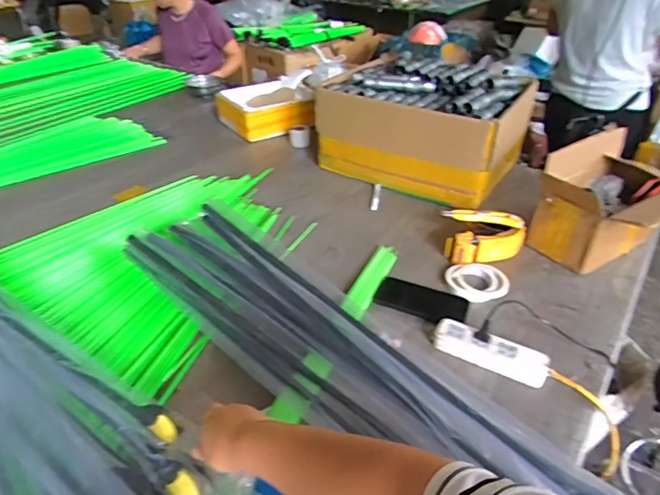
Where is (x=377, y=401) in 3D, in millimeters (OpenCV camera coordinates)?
(66, 214, 664)

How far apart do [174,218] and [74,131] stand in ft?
1.901

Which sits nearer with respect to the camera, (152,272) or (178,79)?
(152,272)

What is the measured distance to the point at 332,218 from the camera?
107.0 centimetres

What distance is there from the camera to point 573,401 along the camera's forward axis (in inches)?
26.49

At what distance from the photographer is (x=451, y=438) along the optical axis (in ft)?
1.967

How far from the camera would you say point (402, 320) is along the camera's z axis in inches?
32.71

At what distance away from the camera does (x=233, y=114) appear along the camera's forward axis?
1.407 meters

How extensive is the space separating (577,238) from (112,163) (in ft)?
3.785

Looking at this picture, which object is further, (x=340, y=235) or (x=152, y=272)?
(x=340, y=235)

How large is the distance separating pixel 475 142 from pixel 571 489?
2.204 feet

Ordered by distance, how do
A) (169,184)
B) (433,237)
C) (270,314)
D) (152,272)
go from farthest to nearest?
(169,184) > (433,237) > (152,272) > (270,314)

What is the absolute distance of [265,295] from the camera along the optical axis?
0.821 m

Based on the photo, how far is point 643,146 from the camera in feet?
5.904

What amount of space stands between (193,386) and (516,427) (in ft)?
1.501

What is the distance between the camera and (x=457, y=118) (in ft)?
3.230

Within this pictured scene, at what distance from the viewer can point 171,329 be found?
0.769 m

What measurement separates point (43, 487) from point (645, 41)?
160.1cm

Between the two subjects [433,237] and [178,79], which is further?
[178,79]

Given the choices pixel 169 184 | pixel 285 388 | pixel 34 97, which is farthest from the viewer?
pixel 34 97

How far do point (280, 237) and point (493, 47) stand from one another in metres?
2.168

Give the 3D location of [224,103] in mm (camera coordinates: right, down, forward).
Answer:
(-316, -432, 1427)

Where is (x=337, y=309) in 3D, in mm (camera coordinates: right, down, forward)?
(13, 103, 790)
